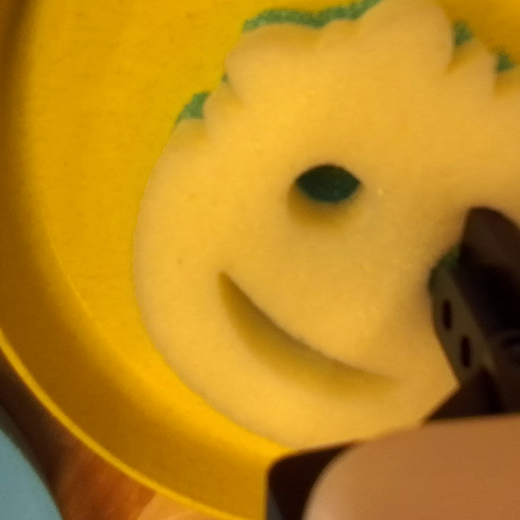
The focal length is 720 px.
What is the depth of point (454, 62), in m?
0.14
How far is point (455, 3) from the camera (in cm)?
16.8
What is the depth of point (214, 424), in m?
0.23
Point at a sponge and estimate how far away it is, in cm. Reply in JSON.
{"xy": [308, 278], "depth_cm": 15.3}
